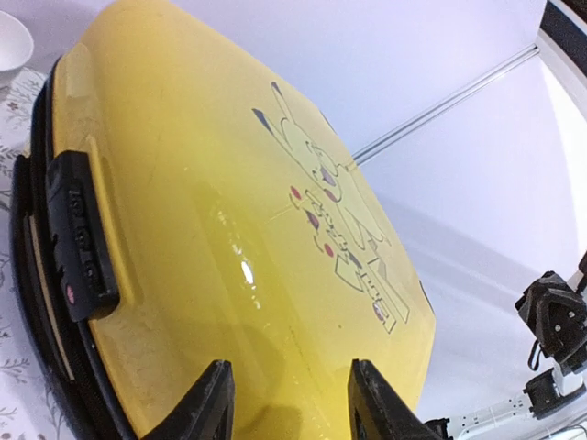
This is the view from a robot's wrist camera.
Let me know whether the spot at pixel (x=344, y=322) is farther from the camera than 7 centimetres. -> Yes.
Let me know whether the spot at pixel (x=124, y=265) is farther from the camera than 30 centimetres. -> No.
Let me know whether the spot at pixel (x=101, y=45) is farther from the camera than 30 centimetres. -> No.
